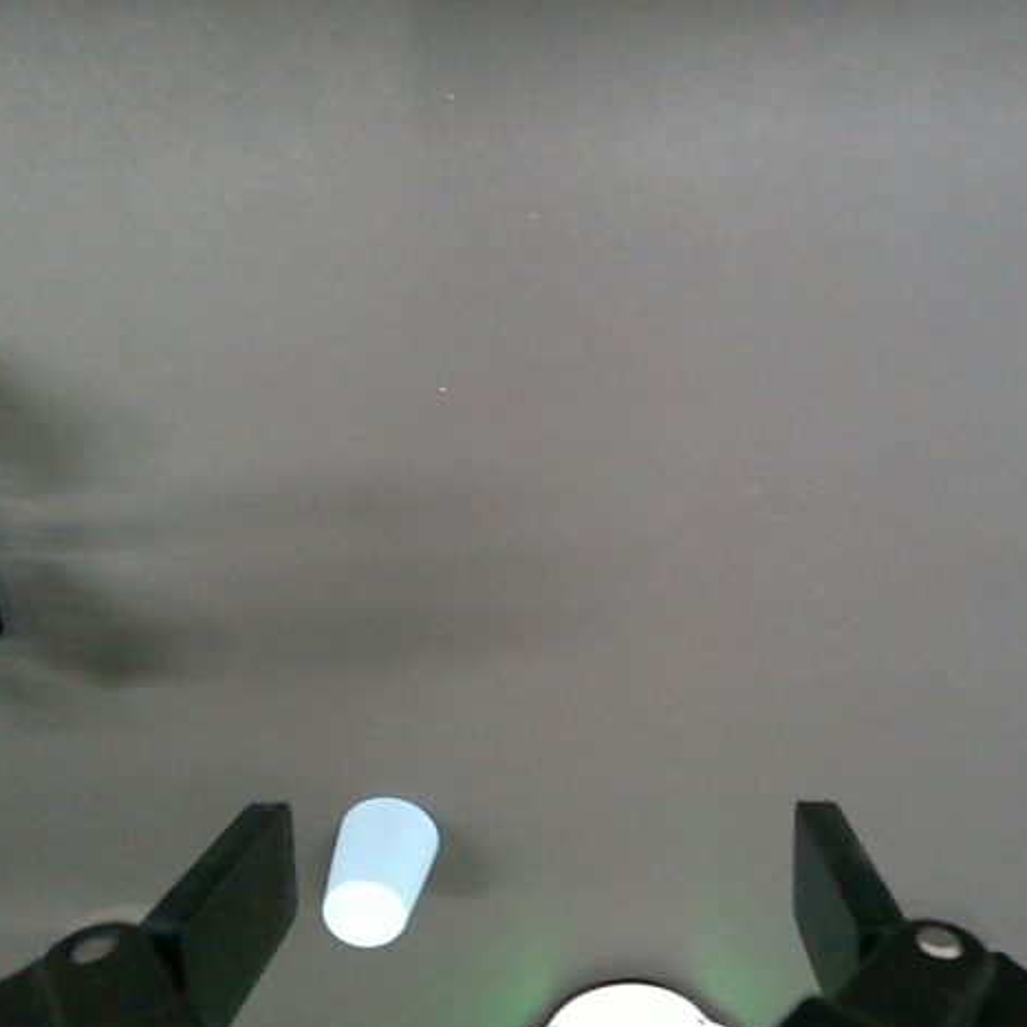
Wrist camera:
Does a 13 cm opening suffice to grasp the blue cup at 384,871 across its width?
yes
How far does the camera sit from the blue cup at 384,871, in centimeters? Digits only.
59
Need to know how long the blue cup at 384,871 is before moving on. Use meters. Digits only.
0.11
